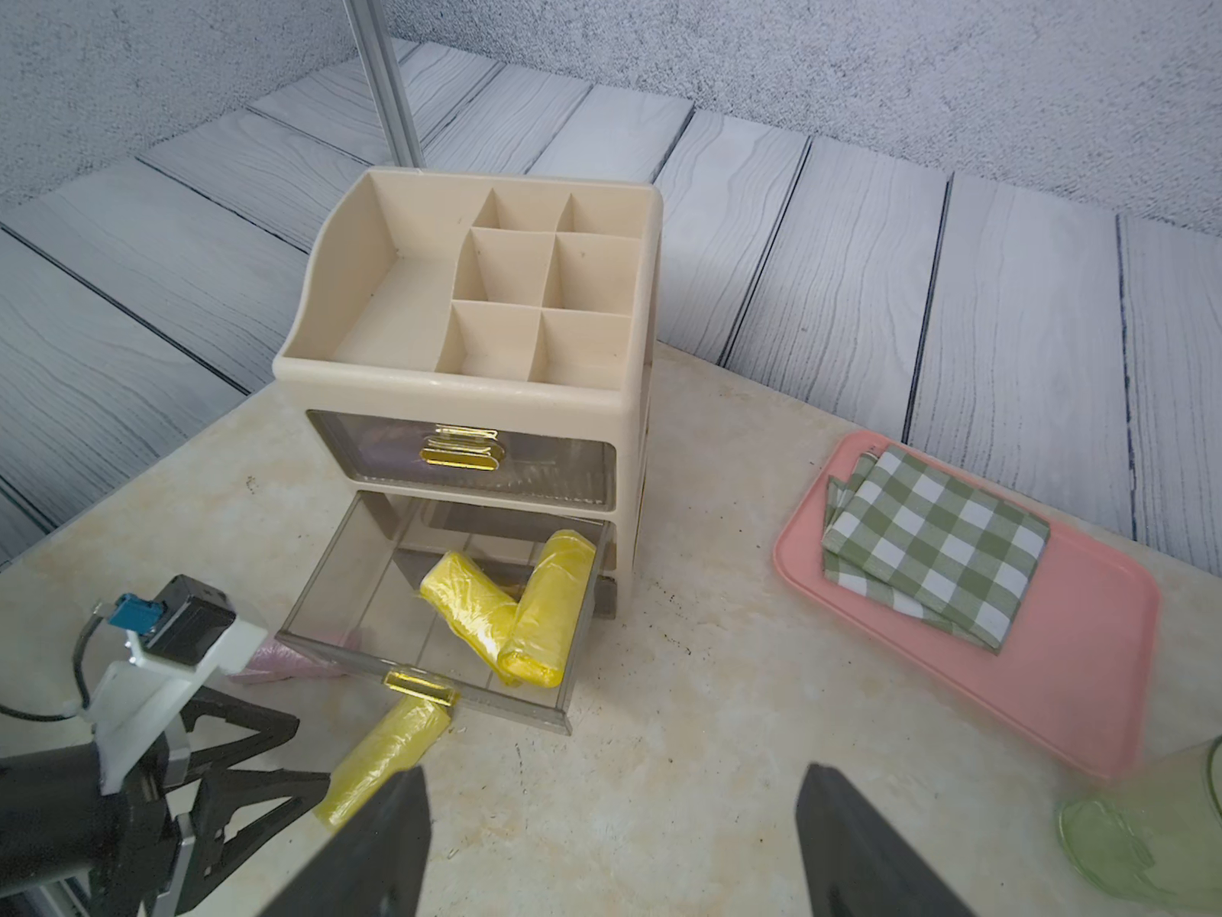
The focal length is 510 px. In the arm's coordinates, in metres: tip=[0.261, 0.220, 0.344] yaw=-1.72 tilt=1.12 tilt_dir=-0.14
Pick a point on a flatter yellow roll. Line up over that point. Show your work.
Flatter yellow roll: pixel (533, 657)
Going straight down, the gripper lands at: (629, 877)
Gap right in the image ≈ -0.058 m
Gap up in the image ≈ 0.096 m
Image right, in the arm's axes = (cos(yaw), sin(yaw)) = (cos(-1.72), sin(-1.72)) = (-0.149, -0.989)
Image up, in the arm's axes = (-sin(yaw), cos(yaw)) = (0.989, -0.149)
Move = gap right × image right + gap up × image up = -0.058 × (-0.149, -0.989) + 0.096 × (0.989, -0.149) = (0.104, 0.043) m
Goal = tip + move = (0.261, 0.220) + (0.104, 0.043) = (0.365, 0.263) m
Length of the move = √(0.104² + 0.043²) = 0.113 m
Already lined up (within 0.02 m)? 0.113 ≥ 0.02, so no
